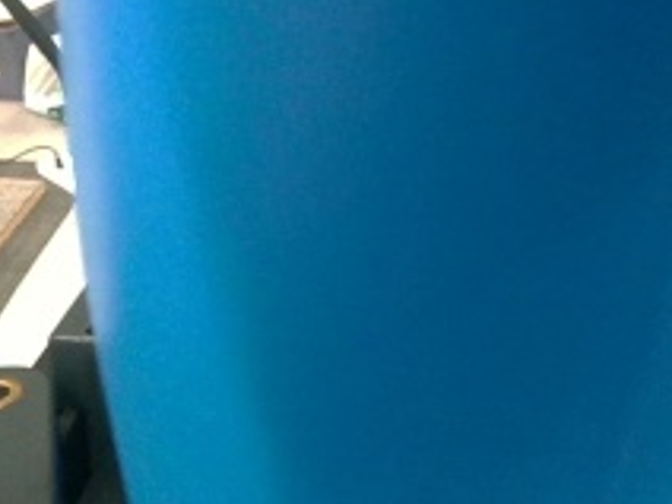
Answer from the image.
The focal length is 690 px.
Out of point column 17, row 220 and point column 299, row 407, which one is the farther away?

point column 17, row 220

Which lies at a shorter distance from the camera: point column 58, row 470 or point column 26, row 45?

point column 58, row 470

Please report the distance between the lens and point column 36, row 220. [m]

about 1.64m

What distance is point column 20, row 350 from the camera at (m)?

about 1.29m

